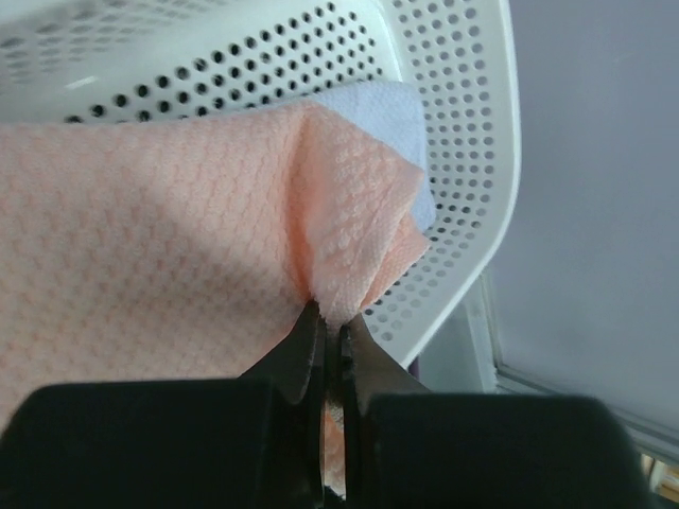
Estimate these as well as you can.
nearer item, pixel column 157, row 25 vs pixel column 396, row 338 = pixel column 157, row 25
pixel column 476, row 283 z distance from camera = 0.497 m
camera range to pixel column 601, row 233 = 0.388 m
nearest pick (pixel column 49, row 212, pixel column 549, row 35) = pixel column 49, row 212
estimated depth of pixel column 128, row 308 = 0.133 m
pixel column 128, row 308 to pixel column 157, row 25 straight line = 0.131 m
